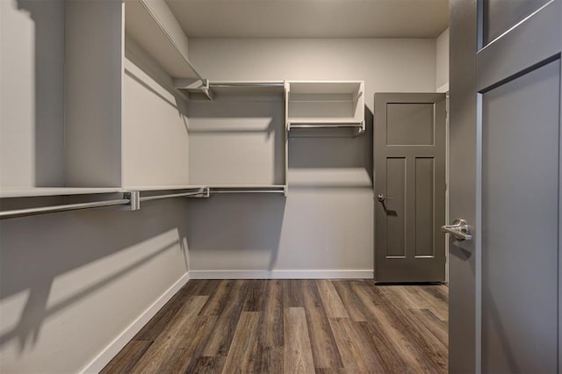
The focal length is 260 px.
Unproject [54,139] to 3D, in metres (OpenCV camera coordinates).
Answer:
(-1.04, -0.22, 1.19)

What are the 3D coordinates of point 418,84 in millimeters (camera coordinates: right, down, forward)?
(1507, -1122, 2834)

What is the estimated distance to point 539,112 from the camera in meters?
0.61

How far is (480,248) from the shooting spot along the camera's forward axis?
2.62 ft

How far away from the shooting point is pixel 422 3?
227 centimetres

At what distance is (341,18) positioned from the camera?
2486 millimetres

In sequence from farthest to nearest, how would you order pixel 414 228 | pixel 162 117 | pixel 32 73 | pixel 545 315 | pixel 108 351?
pixel 414 228 → pixel 162 117 → pixel 108 351 → pixel 32 73 → pixel 545 315

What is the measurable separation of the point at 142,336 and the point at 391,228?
236 centimetres

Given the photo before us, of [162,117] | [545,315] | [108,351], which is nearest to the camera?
[545,315]

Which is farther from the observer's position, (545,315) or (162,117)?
(162,117)

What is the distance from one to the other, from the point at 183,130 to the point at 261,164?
2.88 ft

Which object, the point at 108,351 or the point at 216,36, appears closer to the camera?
the point at 108,351

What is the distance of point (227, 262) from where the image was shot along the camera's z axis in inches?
112

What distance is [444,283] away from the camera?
2.69m

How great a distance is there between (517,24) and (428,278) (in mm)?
2586

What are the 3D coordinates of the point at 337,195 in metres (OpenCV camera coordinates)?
(0.62, 0.09, 2.84)

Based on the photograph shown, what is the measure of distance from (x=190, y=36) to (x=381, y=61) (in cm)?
208

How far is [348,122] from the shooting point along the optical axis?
2541 mm

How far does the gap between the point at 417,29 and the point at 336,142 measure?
140cm

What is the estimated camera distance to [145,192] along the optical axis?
191 cm

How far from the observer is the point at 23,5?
106 cm

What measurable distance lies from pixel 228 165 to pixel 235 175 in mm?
131

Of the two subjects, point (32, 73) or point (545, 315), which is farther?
point (32, 73)
